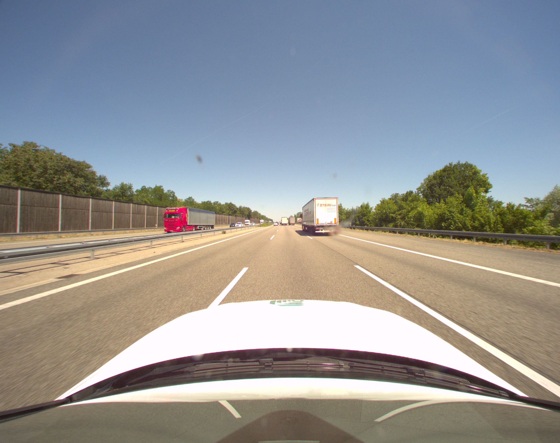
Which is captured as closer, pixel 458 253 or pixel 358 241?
pixel 458 253

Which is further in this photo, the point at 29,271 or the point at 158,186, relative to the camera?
the point at 158,186

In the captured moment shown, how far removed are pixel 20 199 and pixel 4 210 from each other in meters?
1.72

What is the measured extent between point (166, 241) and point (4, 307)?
1412 centimetres

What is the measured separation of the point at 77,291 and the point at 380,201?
41329 millimetres

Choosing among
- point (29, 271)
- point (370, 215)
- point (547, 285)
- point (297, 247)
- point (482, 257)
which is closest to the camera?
point (547, 285)

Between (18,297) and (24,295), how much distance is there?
0.11 m

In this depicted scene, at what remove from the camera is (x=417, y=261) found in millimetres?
7714

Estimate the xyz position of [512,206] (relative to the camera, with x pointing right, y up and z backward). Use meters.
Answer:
(17.88, 1.07, -16.40)

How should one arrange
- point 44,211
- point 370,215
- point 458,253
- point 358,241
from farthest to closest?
1. point 370,215
2. point 44,211
3. point 358,241
4. point 458,253

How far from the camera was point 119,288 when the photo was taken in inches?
195

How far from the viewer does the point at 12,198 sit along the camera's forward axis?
21582 millimetres

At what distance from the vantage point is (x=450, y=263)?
7307 mm

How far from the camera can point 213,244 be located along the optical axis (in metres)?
14.9

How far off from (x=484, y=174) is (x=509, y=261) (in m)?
64.6

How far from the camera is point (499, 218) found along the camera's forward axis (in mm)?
16295

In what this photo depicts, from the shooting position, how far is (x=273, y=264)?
7.57 meters

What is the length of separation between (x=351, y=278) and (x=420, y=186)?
71.1 meters

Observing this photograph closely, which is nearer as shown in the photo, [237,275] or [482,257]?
[237,275]

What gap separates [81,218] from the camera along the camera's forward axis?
1142 inches

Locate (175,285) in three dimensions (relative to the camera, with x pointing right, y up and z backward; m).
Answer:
(-2.65, -1.57, -5.10)

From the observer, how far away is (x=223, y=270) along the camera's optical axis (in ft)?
22.3

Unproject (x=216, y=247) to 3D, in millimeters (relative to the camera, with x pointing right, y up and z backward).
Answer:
(-4188, -1658, -12981)
